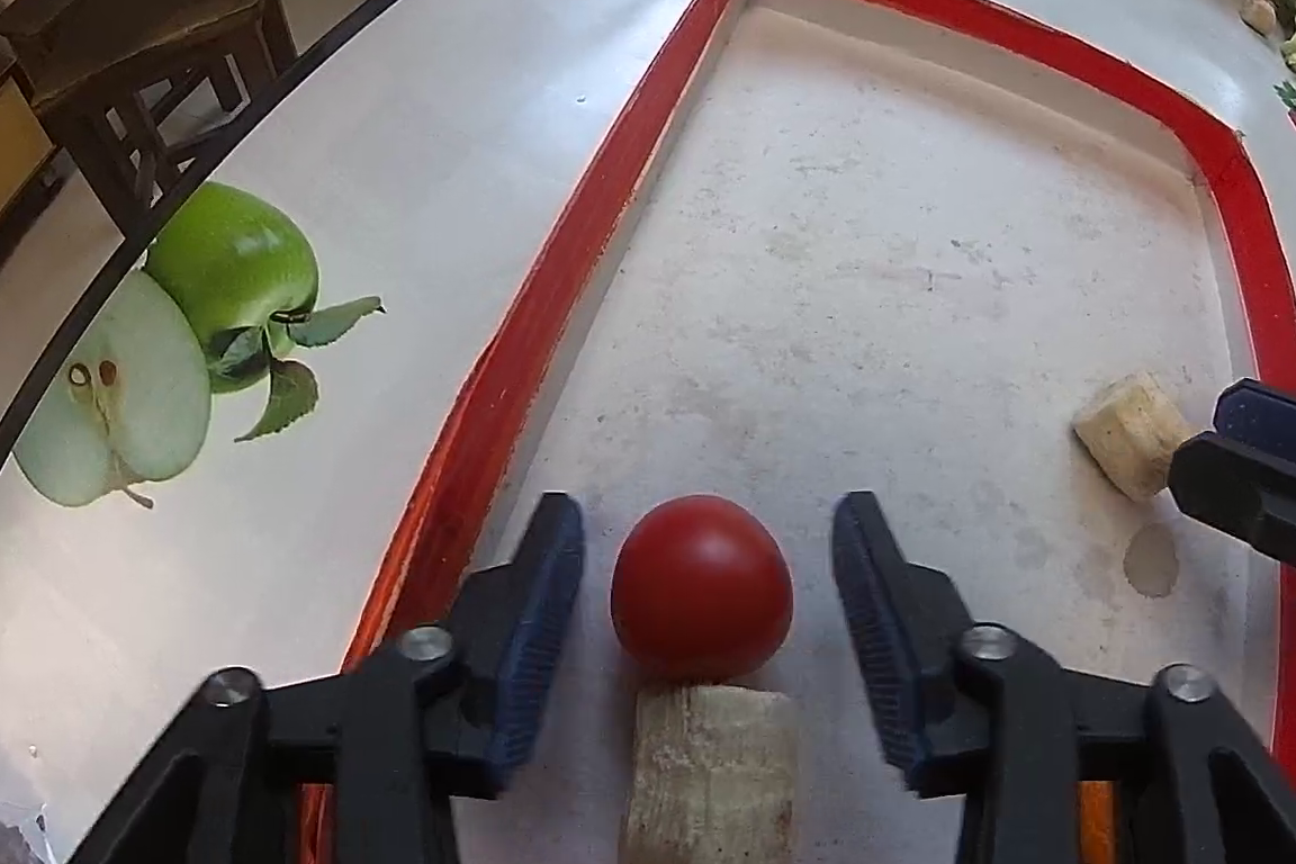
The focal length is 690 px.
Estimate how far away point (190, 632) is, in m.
0.105
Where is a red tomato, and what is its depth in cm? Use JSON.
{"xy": [699, 591], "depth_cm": 10.5}
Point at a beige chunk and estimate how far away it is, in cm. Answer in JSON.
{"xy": [705, 830], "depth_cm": 8.4}
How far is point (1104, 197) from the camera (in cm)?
20.8
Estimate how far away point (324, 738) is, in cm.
6.4
